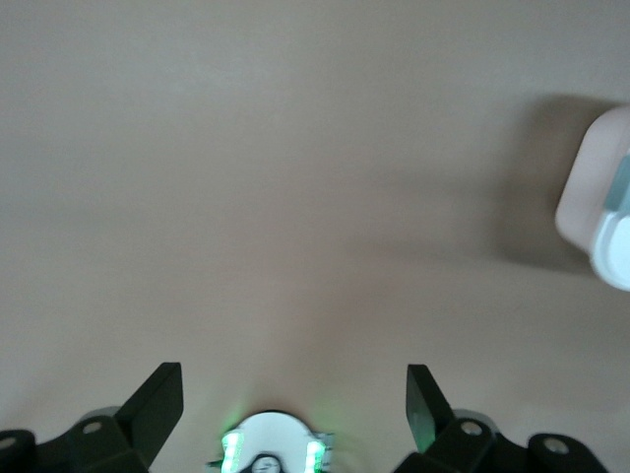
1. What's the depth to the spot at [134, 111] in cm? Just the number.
52.9
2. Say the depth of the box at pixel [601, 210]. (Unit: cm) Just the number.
44.5
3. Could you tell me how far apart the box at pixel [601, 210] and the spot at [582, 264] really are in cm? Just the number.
16.3
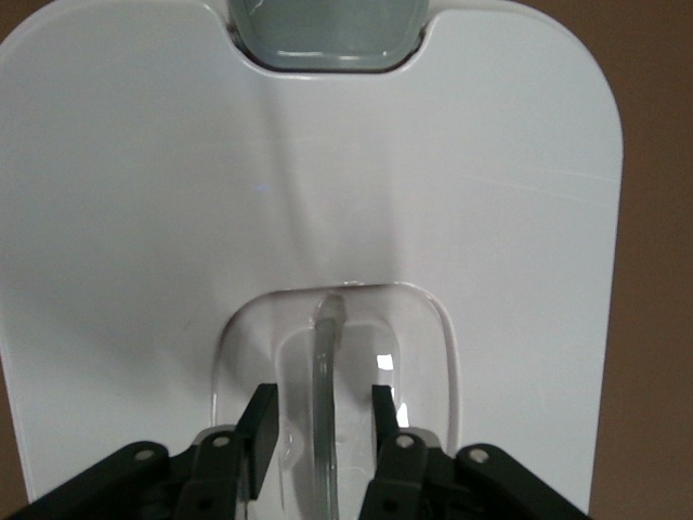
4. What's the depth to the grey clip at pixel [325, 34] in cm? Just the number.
20.4
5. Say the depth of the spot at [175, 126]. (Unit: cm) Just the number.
19.9
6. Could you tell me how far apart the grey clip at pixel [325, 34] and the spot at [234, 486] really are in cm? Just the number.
19.7
